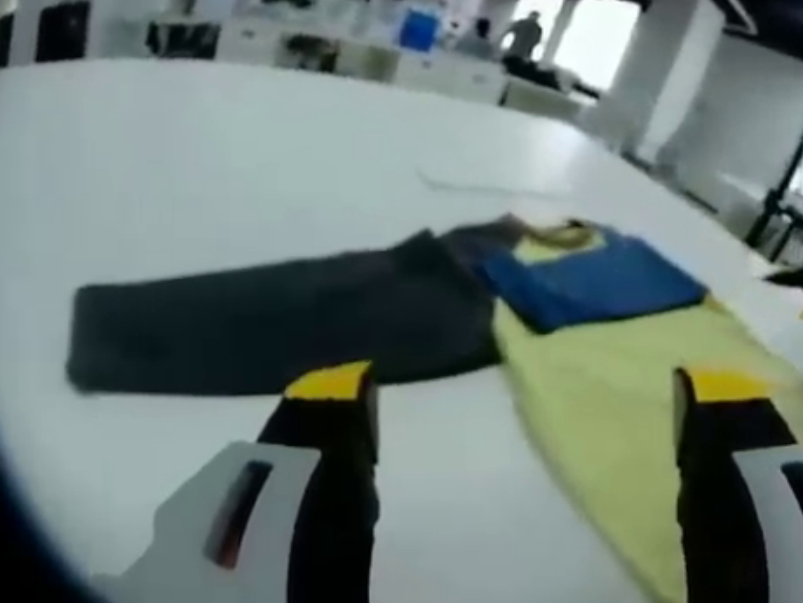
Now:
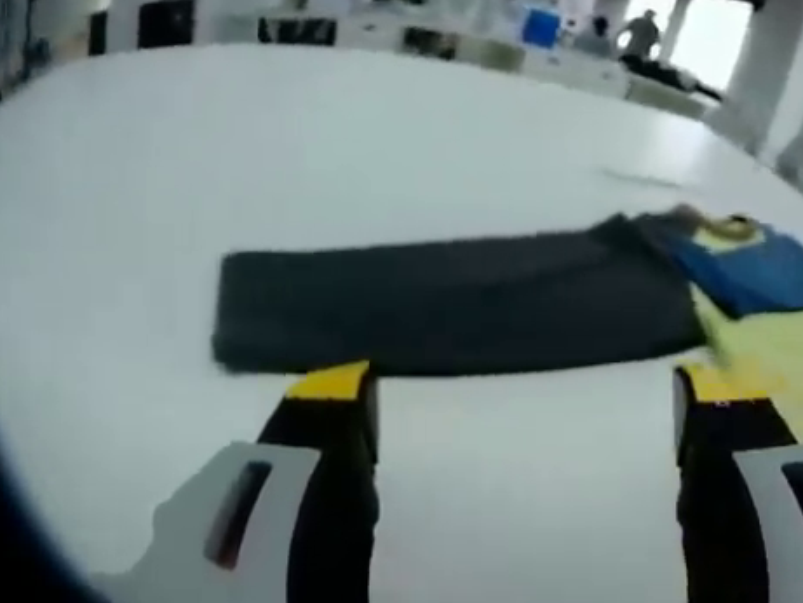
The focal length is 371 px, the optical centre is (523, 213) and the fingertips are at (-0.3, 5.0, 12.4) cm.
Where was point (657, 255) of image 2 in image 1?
[459, 271]
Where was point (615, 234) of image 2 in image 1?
[417, 252]
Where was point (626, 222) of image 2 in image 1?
[432, 238]
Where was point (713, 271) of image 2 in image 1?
[524, 283]
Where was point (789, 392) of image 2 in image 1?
[616, 402]
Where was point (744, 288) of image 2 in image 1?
[563, 299]
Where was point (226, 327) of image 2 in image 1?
[79, 354]
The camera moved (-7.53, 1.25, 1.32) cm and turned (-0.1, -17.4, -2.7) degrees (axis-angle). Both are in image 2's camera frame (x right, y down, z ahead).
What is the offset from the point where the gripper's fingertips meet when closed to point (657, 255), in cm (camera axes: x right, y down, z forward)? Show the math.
Same point in image 1: (459, 271)
Lens distortion: too large to triangulate
Estimated depth ≈ 30.3 cm
Right of the camera ≈ 11.6 cm
Down from the camera ≈ 3.6 cm
Offset = (right, down, depth) - fingertips = (11.6, 3.6, 30.3) - (-0.3, 5.0, 12.4) = (11.9, -1.4, 17.9) cm
Between the fingers? no
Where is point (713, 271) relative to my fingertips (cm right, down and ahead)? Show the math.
Same point in image 1: (524, 283)
Lens distortion: too large to triangulate
Estimated depth ≈ 30.0 cm
Right of the camera ≈ 17.1 cm
Down from the camera ≈ 5.2 cm
Offset = (right, down, depth) - fingertips = (17.1, 5.2, 30.0) - (-0.3, 5.0, 12.4) = (17.4, 0.2, 17.6) cm
Between the fingers? no
